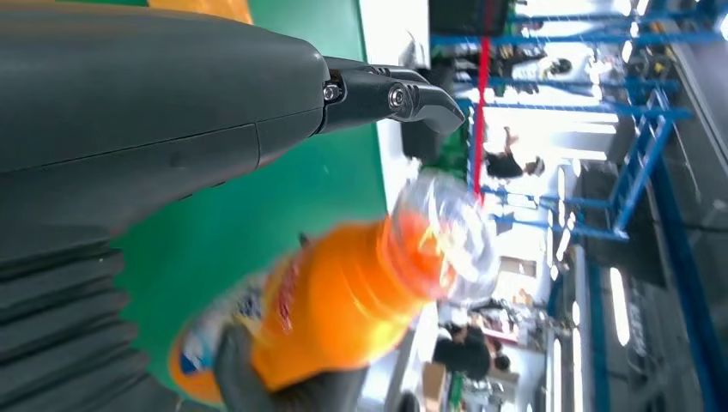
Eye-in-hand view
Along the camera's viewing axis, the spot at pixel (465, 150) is 2.264 m out.
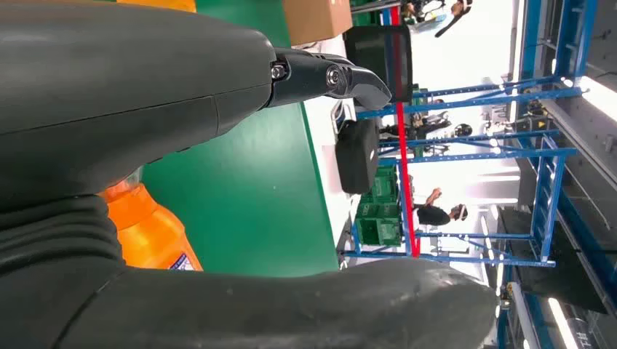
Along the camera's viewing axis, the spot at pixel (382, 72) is 1.473 m out.
